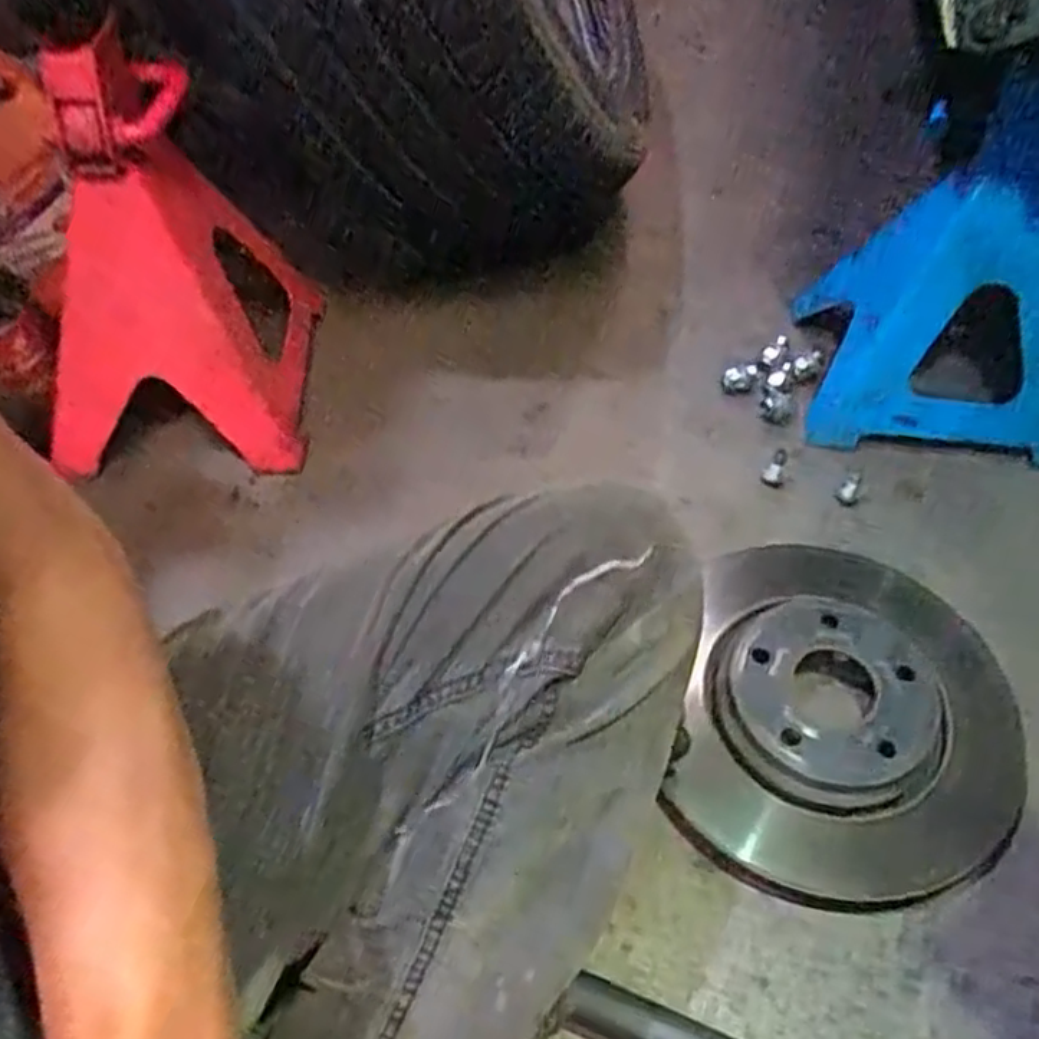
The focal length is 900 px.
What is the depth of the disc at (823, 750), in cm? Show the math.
Opposite edges: (842, 550), (842, 912)
Real span: about 26.6 cm
Apparent span = 912 - 550 = 362 px
Distance from the camera = focal length * real span / apparent span = 900 * 26.6 / 362 = 66.1 cm
